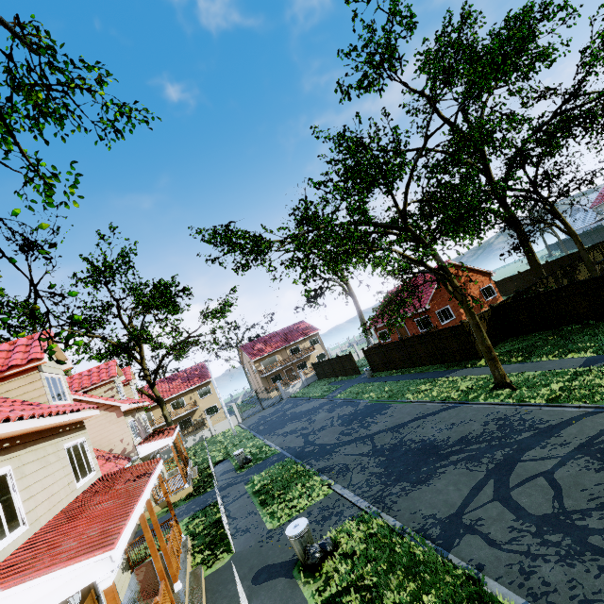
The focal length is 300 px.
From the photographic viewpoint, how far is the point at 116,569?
9.75 meters

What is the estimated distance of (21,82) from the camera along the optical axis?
1067 cm

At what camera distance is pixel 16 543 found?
6023mm

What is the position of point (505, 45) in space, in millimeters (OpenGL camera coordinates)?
(14258, 17963, -21172)

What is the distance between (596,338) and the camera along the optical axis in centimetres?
1376

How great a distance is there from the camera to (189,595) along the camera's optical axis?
8508 millimetres

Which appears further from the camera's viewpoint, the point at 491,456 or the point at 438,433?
the point at 438,433

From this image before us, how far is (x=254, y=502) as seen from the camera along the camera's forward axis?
43.3 ft

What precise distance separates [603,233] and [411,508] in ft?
219

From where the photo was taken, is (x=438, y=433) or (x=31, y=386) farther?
(x=438, y=433)

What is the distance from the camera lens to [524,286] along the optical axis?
36.8 metres

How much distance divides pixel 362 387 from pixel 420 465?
15169mm

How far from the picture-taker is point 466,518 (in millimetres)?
7344

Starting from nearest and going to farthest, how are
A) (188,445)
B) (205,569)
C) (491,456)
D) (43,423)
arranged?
1. (43,423)
2. (491,456)
3. (205,569)
4. (188,445)

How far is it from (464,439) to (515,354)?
8.16 meters

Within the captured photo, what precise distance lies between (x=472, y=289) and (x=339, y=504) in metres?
28.2

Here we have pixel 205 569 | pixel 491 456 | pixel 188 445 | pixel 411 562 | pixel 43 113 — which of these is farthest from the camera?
pixel 188 445

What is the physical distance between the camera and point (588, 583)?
494cm

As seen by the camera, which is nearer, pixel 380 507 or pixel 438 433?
pixel 380 507

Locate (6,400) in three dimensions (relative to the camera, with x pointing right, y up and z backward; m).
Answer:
(-8.47, -2.82, -8.64)

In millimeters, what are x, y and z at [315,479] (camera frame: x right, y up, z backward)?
(589, -7658, -13000)

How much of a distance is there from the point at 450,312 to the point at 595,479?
80.5 ft

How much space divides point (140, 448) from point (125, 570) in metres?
8.40
